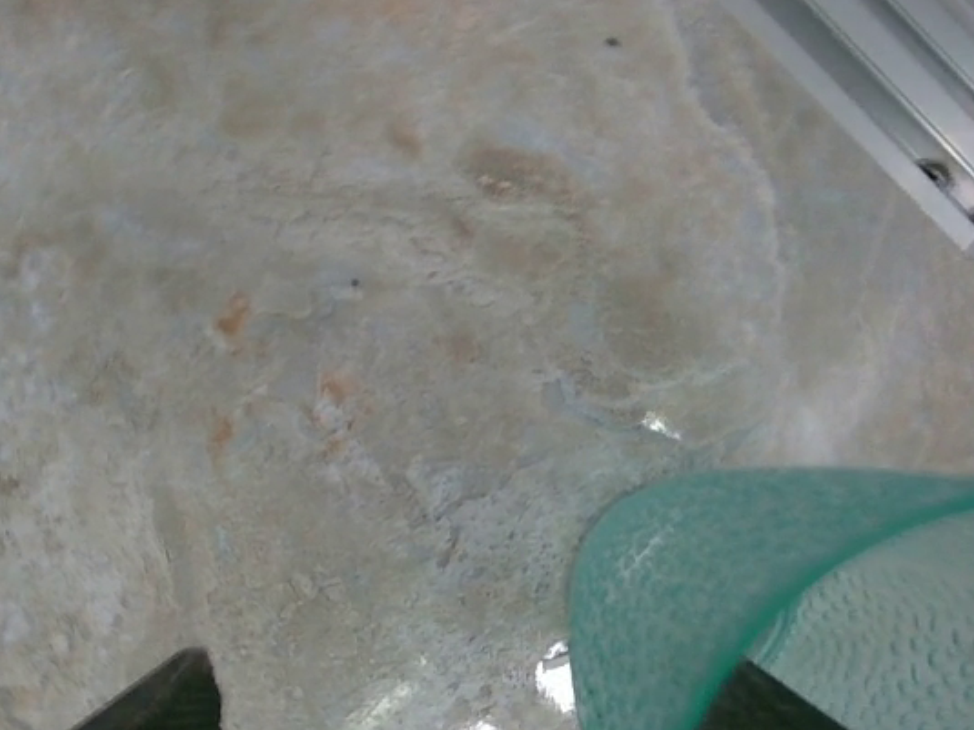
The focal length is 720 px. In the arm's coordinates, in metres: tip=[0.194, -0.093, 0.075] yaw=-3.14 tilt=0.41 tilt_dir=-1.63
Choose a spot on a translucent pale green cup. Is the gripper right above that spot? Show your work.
Translucent pale green cup: pixel (863, 585)
Spot straight below the gripper: (446, 564)
Gap right in the picture: about 0.087 m
Gap up in the picture: about -0.001 m
Picture right, in the arm's axes = (cos(yaw), sin(yaw)) = (cos(-3.14), sin(-3.14)) = (-1.000, -0.002)
Picture up, in the arm's axes = (-sin(yaw), cos(yaw)) = (0.002, -1.000)
Move = gap right * picture right + gap up * picture up = 0.087 * (-1.000, -0.002) + (-0.001) * (0.002, -1.000) = (-0.087, 0.001) m
Target = tip + move = (0.194, -0.093) + (-0.087, 0.001) = (0.107, -0.092) m
Length of the move = sqrt((-0.087)^2 + 0.001^2) = 0.087 m
Lined up (within 0.02 m)? 0.087 >= 0.02, so no
